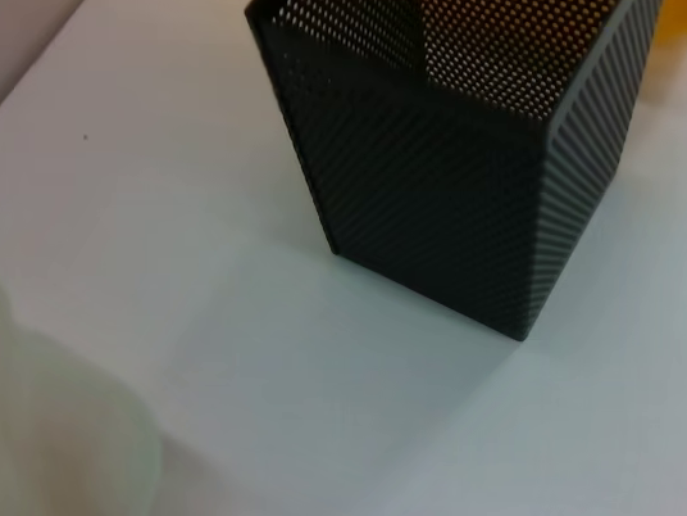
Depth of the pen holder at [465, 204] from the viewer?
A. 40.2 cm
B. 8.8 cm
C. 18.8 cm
C

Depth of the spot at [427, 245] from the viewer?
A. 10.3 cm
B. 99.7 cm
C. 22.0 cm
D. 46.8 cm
C

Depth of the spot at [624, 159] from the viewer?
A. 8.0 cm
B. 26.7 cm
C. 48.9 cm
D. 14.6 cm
B

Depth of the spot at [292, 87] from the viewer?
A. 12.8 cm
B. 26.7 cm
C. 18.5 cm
C

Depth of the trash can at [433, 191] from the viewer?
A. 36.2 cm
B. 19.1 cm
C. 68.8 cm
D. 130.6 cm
B

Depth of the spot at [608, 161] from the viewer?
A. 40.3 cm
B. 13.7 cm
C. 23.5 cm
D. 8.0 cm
C

